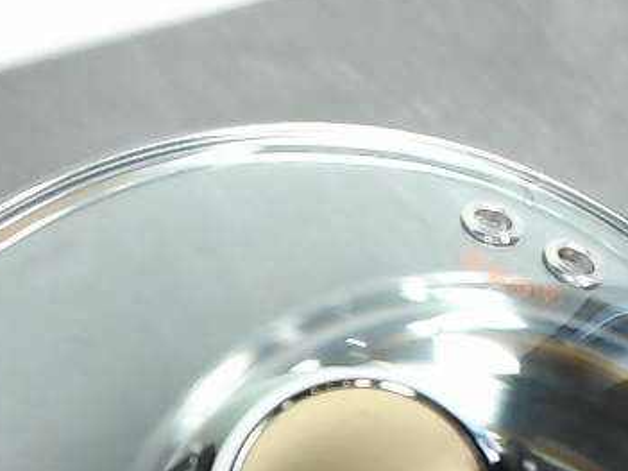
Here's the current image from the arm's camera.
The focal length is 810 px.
Q1. Tell me the distance from the viewpoint to the spot at pixel (8, 265). I need it in mm. Just the number.
A1. 184

Q2. camera-to-spot at pixel (111, 52) minus camera-to-spot at pixel (249, 468) in mm? Just the number.
A2. 596

Q3. What distance is the spot at pixel (181, 282) from the camera at in mm? Just the number.
A3. 192

Q4. Please report the distance between the lens and the spot at pixel (110, 172). I need it in mm. Just the number.
A4. 194

Q5. Give the 3D distance separating the spot at pixel (505, 316) and the spot at pixel (208, 350). I need it in mm. Just the number.
A5. 68

Q6. Give me the range from the camera to the spot at pixel (208, 350). I need it in mm. Just the number.
A6. 186

Q7. Camera distance of the spot at pixel (505, 316) in mm? Just the number.
A7. 180

Q8. how far apart the spot at pixel (111, 52) and the spot at pixel (249, 468)
I need it in mm. Just the number.
A8. 643

